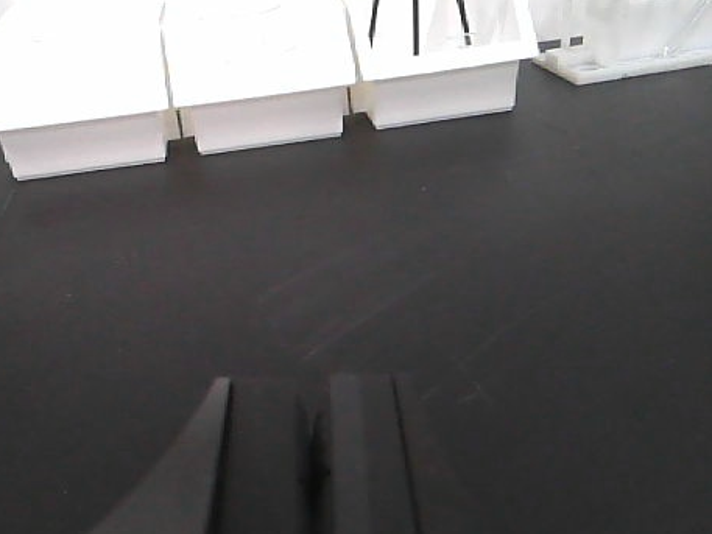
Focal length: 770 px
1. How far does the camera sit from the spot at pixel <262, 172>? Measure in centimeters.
approximately 61.9 cm
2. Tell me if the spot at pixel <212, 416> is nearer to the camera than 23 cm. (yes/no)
yes
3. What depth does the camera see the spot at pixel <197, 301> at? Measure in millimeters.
approximately 456 mm
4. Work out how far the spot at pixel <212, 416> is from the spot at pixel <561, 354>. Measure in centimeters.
approximately 31.5 cm
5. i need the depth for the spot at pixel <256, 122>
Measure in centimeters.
approximately 65.5 cm
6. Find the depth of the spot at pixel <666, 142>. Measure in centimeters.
approximately 61.2 cm
